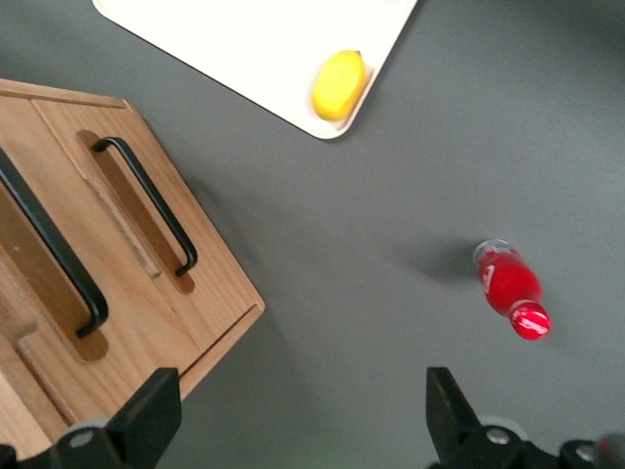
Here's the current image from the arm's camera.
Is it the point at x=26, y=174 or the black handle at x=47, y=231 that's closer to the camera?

The black handle at x=47, y=231

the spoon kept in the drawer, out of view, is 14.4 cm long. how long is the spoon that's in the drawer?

the spoon is 14.4 cm long.

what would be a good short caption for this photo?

robot gripper above a tabletop scene

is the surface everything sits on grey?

yes, it's grey

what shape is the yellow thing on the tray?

oval, like a lemon

